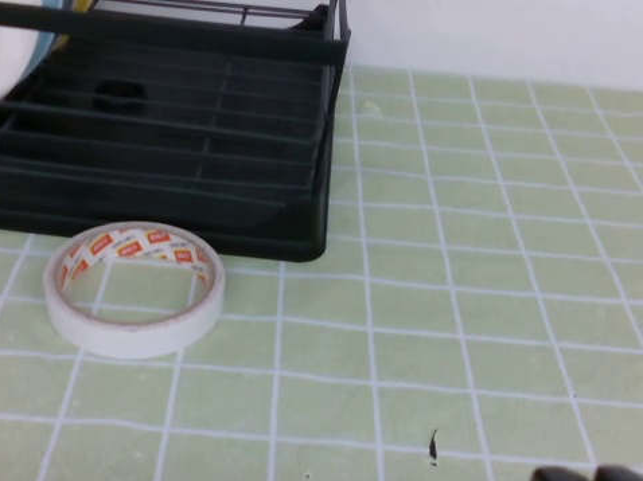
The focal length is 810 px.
- Does the tape roll @ (121, 340) fit in 0.036 m of space side to side?
- no
